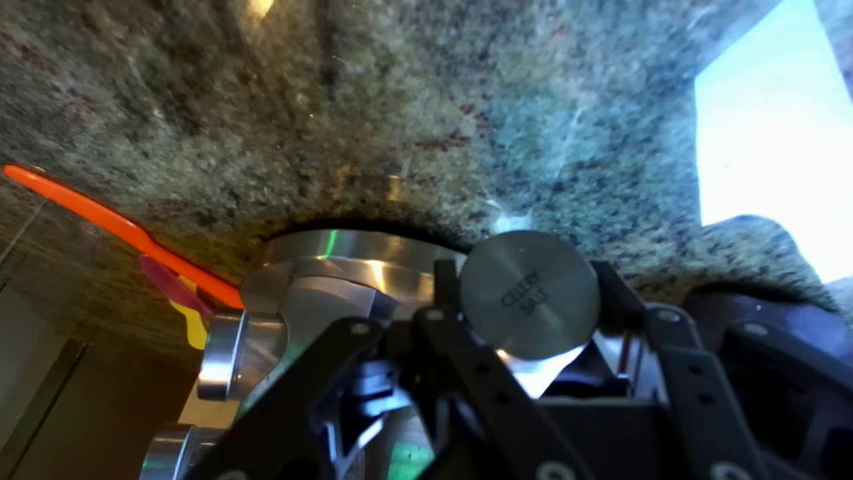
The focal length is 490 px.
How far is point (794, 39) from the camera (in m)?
0.13
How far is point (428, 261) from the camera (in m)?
0.23
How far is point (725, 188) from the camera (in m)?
0.18
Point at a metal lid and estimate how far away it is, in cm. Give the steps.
Pixel: (528, 281)
Endpoints: (529, 231), (529, 359)
Size in pixels = 359 - 231 = 128 px
Real size ~ 4.0 cm
Distance from the camera = focal length * real size / size in pixels = 490 * 4.0 / 128 = 15.3 cm
